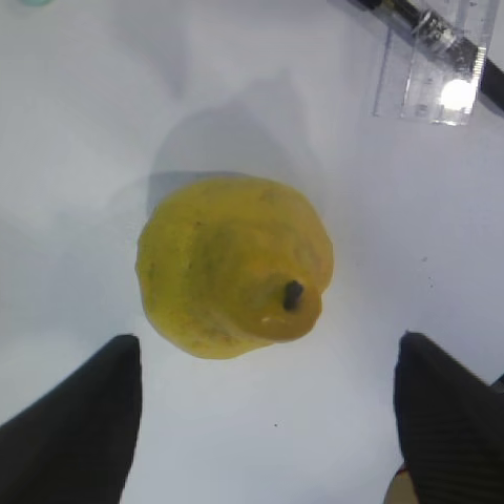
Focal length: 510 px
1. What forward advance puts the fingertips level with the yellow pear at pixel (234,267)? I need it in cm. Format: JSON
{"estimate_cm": 3.6}
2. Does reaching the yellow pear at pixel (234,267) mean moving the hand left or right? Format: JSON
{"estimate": "left"}
